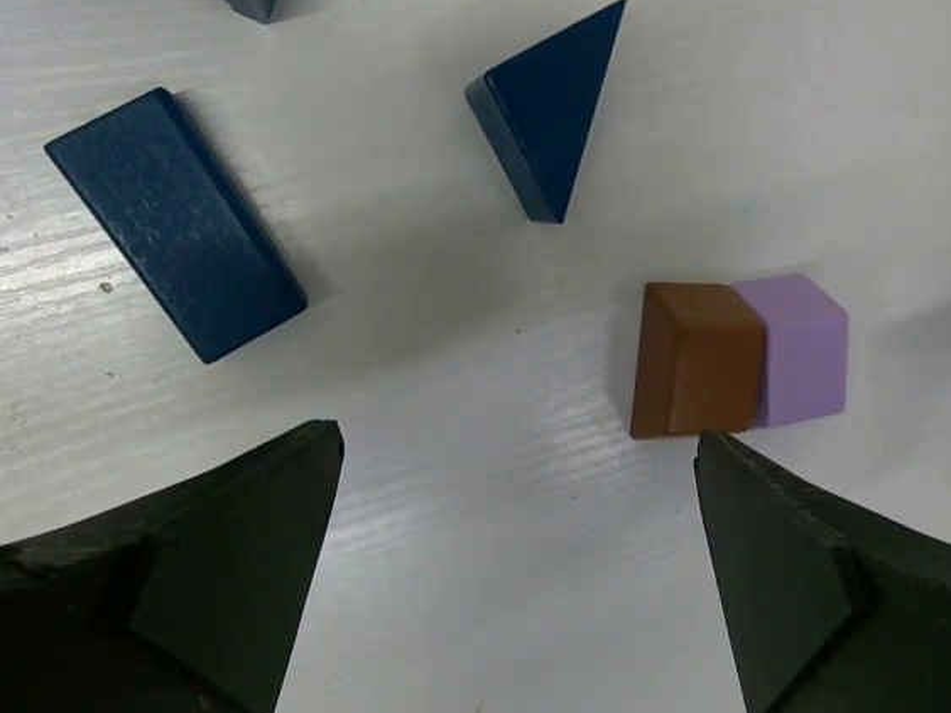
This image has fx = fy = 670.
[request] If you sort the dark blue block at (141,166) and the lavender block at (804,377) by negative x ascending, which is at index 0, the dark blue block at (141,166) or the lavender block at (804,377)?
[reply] The lavender block
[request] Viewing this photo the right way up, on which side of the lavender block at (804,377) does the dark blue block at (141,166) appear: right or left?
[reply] Left
